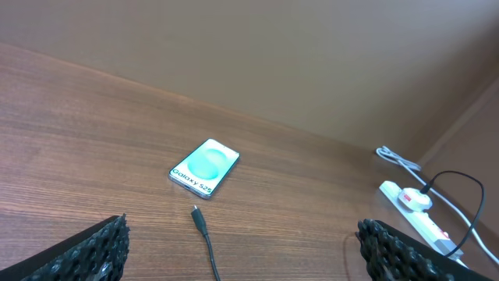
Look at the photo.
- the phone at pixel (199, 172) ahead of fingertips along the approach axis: 25.4 cm.
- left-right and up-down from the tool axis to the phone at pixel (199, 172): Left 7.6 cm and down 14.1 cm.
